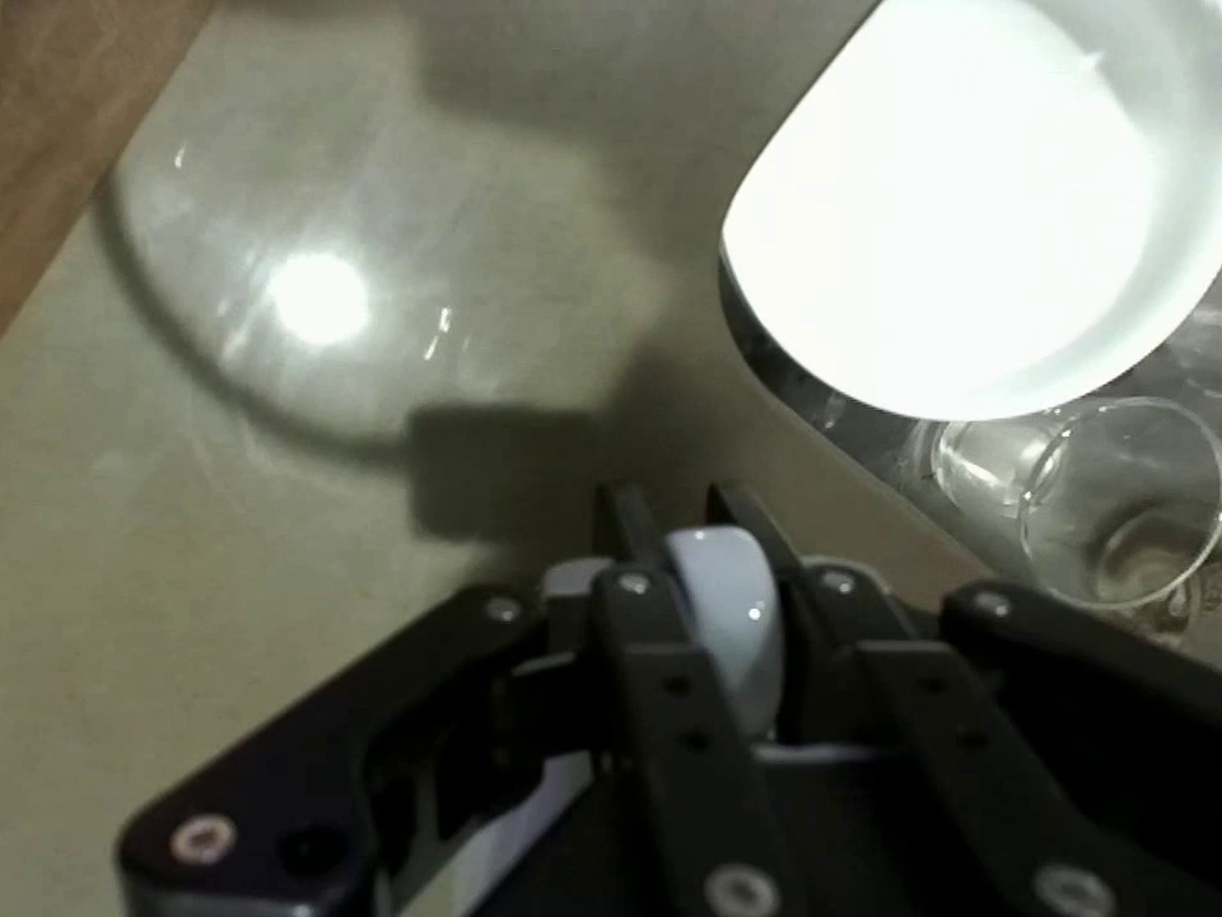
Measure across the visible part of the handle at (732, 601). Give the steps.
True size ≈ 3.0 cm
Opposite edges: (707, 526), (774, 724)
Size in the image = √((774 - 707)² + (724 - 526)²) = 209 px
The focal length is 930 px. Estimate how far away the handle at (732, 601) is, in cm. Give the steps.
Depth = focal length · true size / size in the image = 930 · 3.0 / 209 = 13.3 cm
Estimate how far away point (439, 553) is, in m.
0.195
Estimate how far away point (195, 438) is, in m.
0.186
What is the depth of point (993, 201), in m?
0.306
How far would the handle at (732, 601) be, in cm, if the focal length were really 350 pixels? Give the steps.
Depth = focal length · true size / size in the image = 350 · 3.0 / 209 = 5.0 cm
